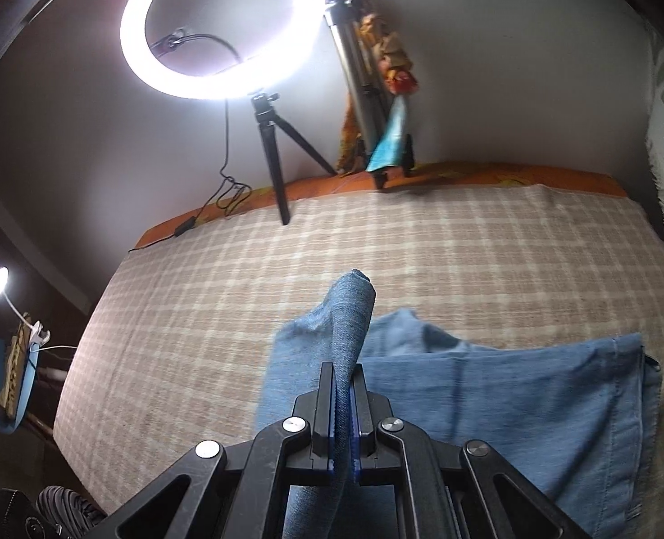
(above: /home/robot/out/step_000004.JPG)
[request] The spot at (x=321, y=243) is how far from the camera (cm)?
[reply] Estimated at 37.1 centimetres.
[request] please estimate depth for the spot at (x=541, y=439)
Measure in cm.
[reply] 12.4 centimetres from the camera.
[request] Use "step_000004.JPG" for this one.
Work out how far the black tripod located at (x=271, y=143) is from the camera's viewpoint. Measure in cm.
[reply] I'd estimate 38.5 centimetres.
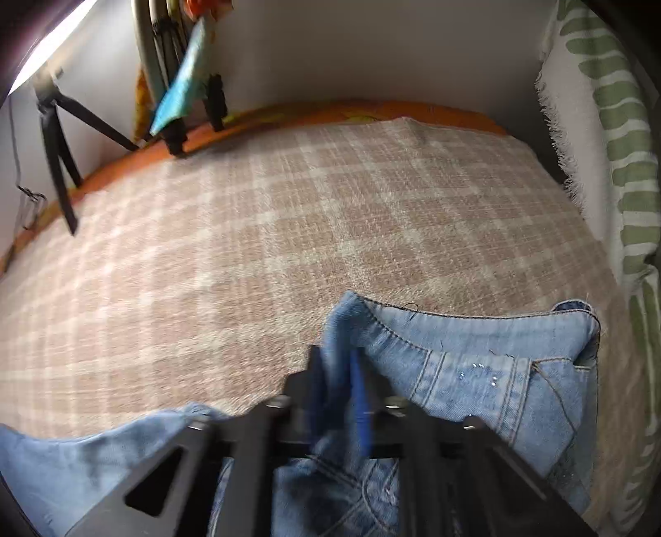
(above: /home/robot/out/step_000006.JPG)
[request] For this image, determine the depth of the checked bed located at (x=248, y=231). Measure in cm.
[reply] Roughly 17.6 centimetres.
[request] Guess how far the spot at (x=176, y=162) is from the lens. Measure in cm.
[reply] 21.5 centimetres, roughly.
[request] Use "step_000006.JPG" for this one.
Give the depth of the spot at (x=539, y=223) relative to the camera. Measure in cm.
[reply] The spot at (x=539, y=223) sits about 19.5 centimetres away.
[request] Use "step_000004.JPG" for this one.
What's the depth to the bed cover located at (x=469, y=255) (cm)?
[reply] Roughly 29.1 centimetres from the viewpoint.
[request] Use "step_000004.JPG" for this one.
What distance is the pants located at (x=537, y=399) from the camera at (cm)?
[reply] The depth is 14.1 centimetres.
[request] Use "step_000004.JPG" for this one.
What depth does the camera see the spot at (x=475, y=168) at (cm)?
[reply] Around 40.4 centimetres.
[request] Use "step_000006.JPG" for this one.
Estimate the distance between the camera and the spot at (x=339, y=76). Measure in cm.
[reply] The camera is 27.5 centimetres from the spot at (x=339, y=76).
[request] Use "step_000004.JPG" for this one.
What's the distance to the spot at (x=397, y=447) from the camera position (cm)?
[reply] 6.4 centimetres, roughly.
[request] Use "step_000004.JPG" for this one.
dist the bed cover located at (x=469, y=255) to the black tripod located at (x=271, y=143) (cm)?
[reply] About 31.7 centimetres, straight-line.
